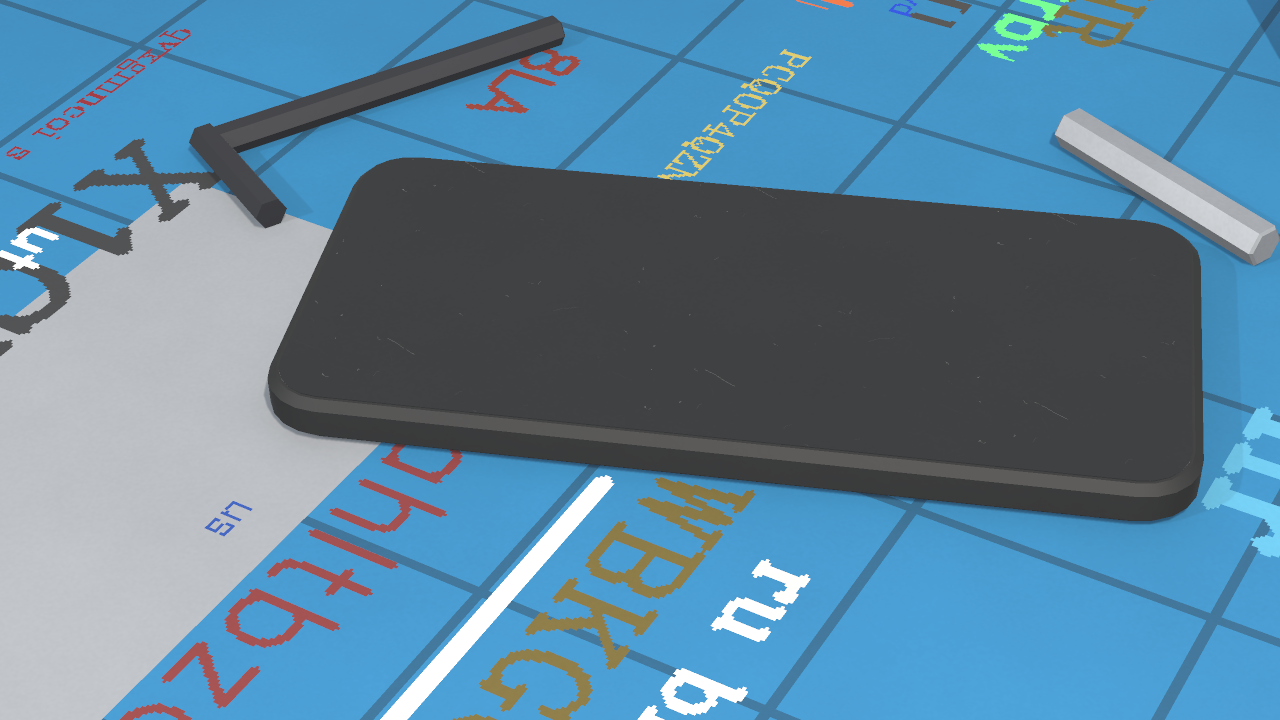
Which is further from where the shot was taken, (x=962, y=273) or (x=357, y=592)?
(x=962, y=273)

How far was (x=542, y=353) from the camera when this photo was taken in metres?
0.402

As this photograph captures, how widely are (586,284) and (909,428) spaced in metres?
0.066

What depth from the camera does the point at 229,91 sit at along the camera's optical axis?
1.581 ft

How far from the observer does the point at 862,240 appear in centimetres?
42.6

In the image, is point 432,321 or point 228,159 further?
point 228,159

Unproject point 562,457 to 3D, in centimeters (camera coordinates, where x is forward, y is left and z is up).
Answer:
(39.0, 1.3, -1.6)

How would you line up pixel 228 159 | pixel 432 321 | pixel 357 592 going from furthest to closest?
pixel 228 159 > pixel 432 321 > pixel 357 592

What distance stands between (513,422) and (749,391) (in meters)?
0.039

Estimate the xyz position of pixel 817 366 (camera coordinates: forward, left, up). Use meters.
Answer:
(0.398, -0.029, -0.001)

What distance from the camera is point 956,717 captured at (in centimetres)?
34.8

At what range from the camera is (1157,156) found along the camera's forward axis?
44.7 cm

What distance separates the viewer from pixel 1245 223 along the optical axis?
0.430 metres

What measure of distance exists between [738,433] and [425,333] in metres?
0.059

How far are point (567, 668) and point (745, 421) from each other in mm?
55

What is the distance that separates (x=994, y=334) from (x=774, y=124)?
85 mm

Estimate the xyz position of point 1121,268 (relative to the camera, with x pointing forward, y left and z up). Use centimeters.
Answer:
(41.8, -8.4, 1.6)

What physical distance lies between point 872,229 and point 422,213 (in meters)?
0.081

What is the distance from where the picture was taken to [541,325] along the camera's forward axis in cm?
40.8

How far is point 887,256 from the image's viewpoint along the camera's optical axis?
0.422 metres

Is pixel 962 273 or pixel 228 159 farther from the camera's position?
pixel 228 159

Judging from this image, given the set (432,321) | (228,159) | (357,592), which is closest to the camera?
(357,592)

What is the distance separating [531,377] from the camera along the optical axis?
0.397 m
